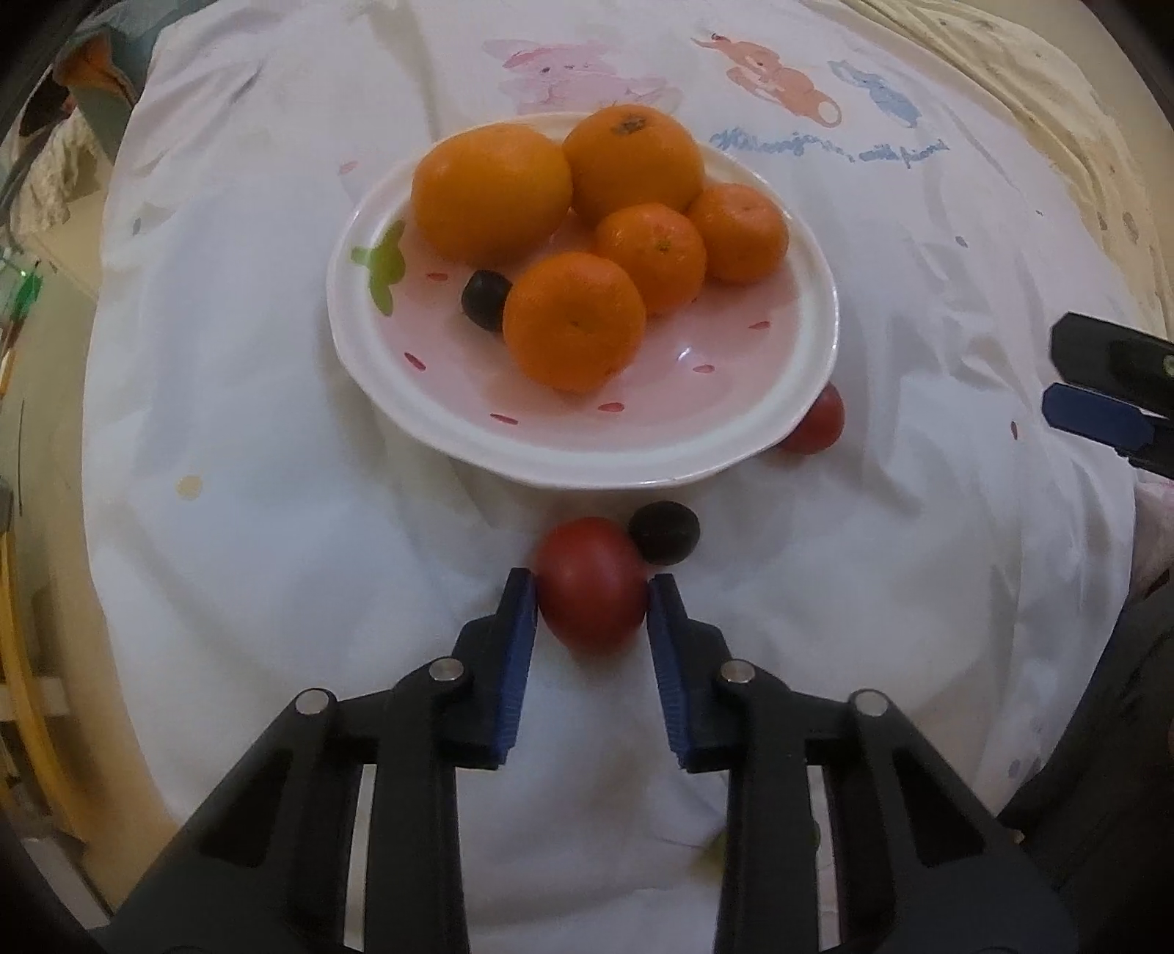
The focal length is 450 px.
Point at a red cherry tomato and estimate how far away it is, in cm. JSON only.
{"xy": [593, 574], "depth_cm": 11.3}
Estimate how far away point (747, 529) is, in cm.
14.7
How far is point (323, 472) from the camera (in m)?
0.130
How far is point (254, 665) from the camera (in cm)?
10.4
